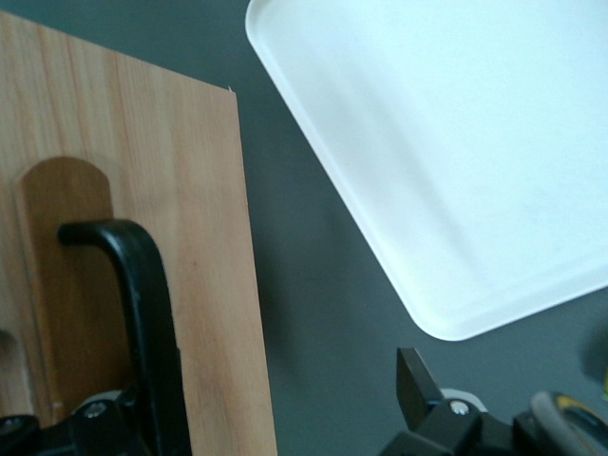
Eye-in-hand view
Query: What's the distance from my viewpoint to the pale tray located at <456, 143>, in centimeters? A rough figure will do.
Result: 31 centimeters
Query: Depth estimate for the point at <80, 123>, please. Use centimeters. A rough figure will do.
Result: 14 centimeters
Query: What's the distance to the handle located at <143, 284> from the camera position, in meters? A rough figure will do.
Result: 0.11 meters
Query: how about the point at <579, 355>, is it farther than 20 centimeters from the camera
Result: Yep
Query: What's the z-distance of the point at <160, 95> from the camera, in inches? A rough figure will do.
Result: 7 inches
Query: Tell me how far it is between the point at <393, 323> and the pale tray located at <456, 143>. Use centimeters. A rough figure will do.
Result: 18 centimeters
